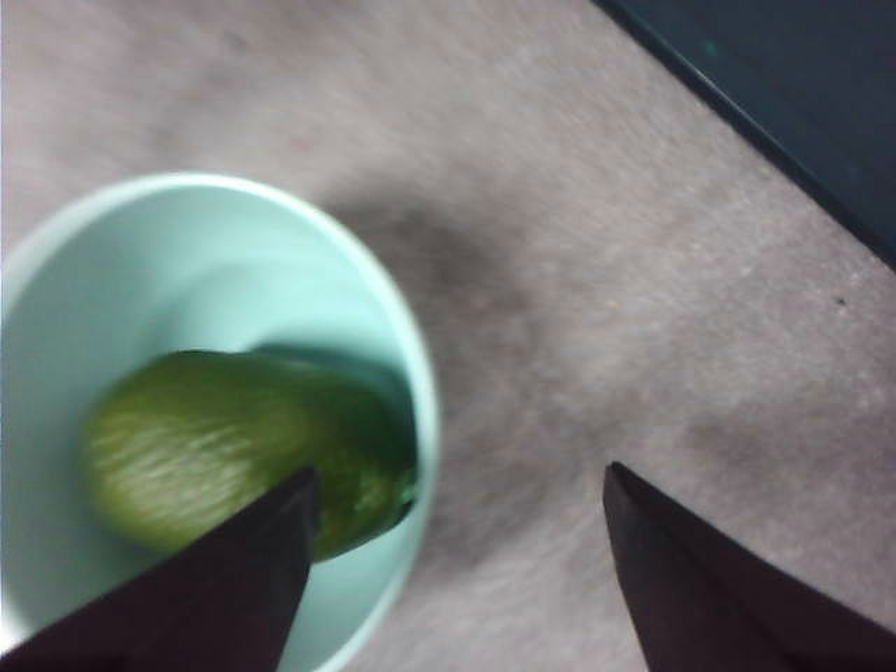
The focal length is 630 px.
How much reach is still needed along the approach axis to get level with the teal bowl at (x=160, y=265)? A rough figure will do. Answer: 0.06 m ahead.
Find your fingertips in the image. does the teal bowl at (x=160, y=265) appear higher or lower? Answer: The teal bowl at (x=160, y=265) is higher in the image.
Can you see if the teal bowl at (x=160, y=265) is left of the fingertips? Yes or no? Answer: yes
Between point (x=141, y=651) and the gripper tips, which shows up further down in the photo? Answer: In the photo, point (x=141, y=651) appears further down.
